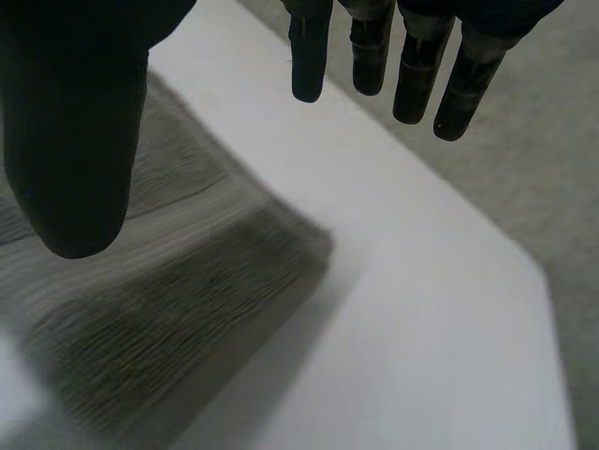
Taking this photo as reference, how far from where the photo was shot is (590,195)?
21.01 inches

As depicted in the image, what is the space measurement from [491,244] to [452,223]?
80 millimetres

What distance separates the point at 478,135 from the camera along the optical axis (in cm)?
57.4

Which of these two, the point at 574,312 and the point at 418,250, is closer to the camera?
the point at 418,250

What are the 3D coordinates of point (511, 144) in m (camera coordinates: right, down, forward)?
(0.328, -0.117, 0.557)

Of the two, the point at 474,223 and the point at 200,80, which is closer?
the point at 200,80

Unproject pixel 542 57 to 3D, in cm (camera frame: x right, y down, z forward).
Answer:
(33.9, -22.6, 50.3)

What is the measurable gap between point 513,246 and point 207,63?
53.9 centimetres

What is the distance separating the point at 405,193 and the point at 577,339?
410 mm

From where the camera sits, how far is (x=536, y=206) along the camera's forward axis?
0.571 metres

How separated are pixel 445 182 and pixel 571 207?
0.184 metres

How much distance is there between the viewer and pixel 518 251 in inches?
23.46

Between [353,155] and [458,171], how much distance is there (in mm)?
218

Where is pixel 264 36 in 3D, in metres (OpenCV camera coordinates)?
(-0.052, -0.305, 0.603)

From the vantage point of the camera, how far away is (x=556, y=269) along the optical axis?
589 millimetres

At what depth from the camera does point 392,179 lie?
0.519 metres

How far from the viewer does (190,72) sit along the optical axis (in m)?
0.402

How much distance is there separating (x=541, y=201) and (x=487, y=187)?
0.080 m

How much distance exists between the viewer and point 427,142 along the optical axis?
24.14 inches

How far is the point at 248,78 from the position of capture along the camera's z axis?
465 mm
